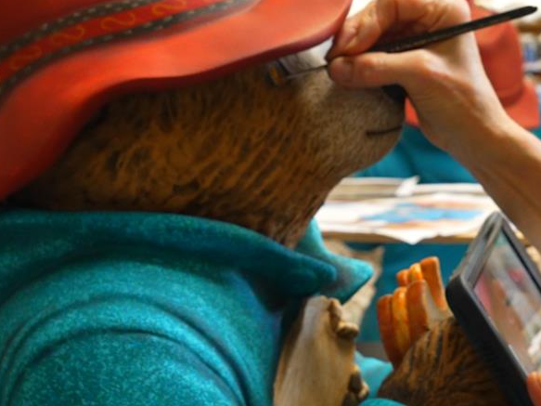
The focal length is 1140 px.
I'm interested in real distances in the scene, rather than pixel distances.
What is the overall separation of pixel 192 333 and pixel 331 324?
32cm

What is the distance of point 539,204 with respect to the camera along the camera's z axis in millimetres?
1541

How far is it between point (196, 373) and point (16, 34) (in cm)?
40

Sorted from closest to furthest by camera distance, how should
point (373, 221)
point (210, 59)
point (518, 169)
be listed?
point (210, 59), point (518, 169), point (373, 221)

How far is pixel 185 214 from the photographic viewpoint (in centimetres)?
117

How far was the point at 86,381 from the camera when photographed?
3.19 ft

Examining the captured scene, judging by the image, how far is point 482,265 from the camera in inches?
46.3

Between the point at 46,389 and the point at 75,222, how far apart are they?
0.18 meters

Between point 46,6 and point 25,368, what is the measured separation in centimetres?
36

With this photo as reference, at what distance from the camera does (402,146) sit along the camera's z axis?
3781 mm

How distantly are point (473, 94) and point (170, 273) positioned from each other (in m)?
0.52

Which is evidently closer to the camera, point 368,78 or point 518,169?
point 368,78

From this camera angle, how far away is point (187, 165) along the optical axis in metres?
1.16

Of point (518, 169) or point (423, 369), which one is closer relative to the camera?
point (423, 369)

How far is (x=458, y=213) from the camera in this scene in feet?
9.00

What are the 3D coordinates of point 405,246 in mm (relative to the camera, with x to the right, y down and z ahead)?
(369, 118, 3113)

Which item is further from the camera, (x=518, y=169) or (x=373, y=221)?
(x=373, y=221)

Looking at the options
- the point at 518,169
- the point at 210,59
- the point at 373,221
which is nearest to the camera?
the point at 210,59

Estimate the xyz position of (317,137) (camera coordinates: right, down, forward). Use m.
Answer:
(0.05, -0.07, 1.23)

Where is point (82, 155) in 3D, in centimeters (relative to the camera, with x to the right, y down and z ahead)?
(-18, -5, 115)

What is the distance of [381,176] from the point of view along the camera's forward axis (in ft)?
12.9

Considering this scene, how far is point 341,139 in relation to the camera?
1255 millimetres

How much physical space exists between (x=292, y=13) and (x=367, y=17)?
0.18 metres
